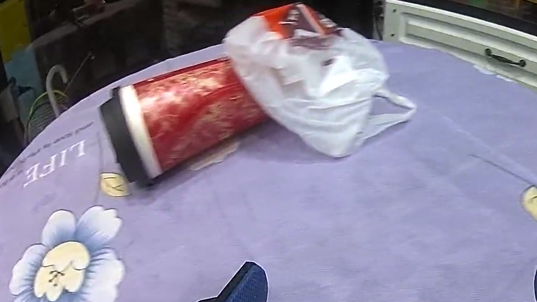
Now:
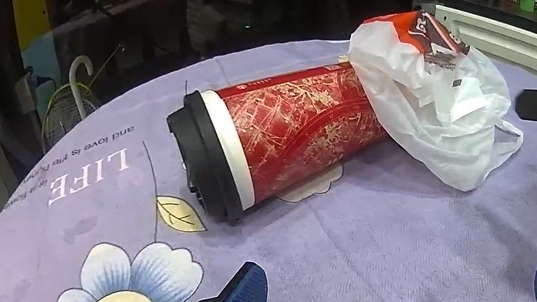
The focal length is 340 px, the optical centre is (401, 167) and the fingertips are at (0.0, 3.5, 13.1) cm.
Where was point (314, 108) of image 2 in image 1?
[201, 91]
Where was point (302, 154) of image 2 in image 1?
[191, 128]
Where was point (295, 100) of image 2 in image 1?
[186, 86]
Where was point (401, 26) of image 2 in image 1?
[274, 18]
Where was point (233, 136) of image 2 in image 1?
[138, 117]
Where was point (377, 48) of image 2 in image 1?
[243, 39]
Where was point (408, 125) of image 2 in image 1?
[275, 99]
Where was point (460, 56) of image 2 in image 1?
[332, 38]
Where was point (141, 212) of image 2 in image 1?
[88, 186]
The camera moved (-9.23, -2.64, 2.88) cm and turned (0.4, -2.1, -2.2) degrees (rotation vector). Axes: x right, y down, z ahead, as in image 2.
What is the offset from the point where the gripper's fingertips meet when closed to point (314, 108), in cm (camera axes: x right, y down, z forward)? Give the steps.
Match in image 1: (201, 91)
Lens distortion: too large to triangulate
Estimated depth ≈ 20.8 cm
Right of the camera ≈ -5.5 cm
Down from the camera ≈ -3.7 cm
From the fingertips = (right, down, depth) - fingertips = (-5.5, -3.7, 20.8) - (0.0, 3.5, 13.1) = (-5.5, -7.2, 7.7) cm
If I closed now, would that point be between the fingertips? no
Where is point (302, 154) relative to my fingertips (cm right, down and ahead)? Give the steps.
Match in image 1: (191, 128)
Lens distortion: too large to triangulate
Estimated depth ≈ 20.6 cm
Right of the camera ≈ -6.2 cm
Down from the camera ≈ -0.8 cm
From the fingertips = (right, down, depth) - fingertips = (-6.2, -0.8, 20.6) - (0.0, 3.5, 13.1) = (-6.2, -4.3, 7.5) cm
If I closed now, would that point be between the fingertips? no
